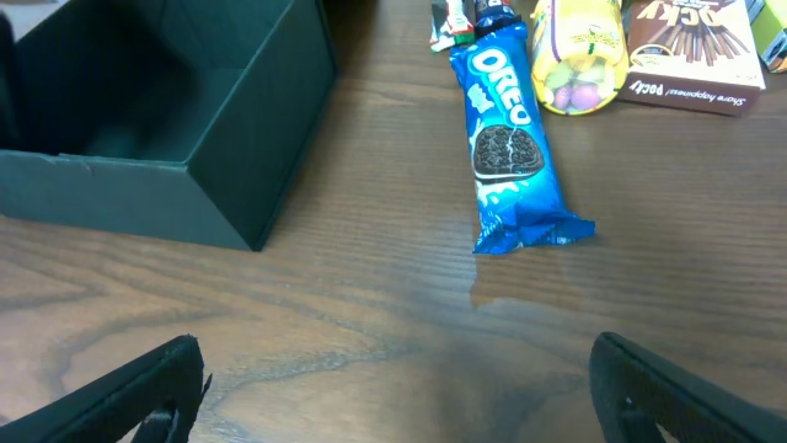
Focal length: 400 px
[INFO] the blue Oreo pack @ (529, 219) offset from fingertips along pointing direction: 4.2 in
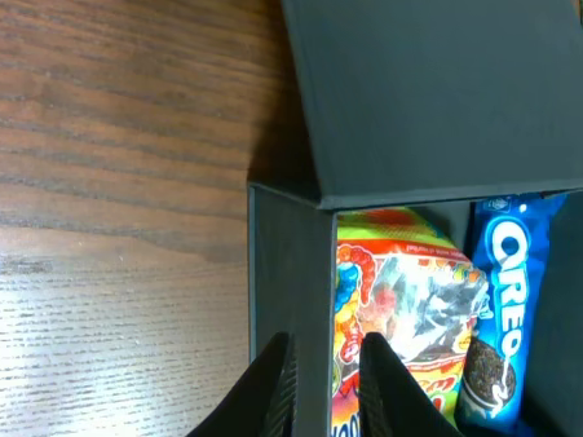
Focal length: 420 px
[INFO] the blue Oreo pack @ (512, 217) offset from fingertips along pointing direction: 6.3 in
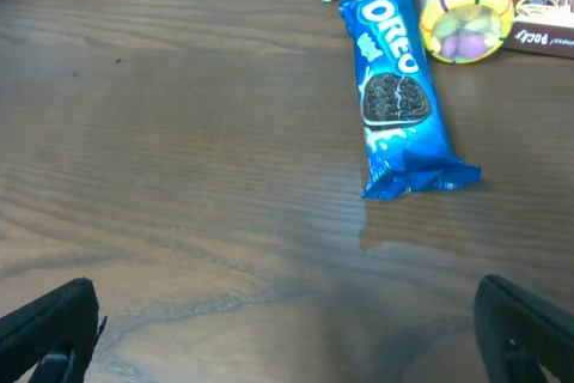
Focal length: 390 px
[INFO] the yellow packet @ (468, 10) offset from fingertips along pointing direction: 7.2 in
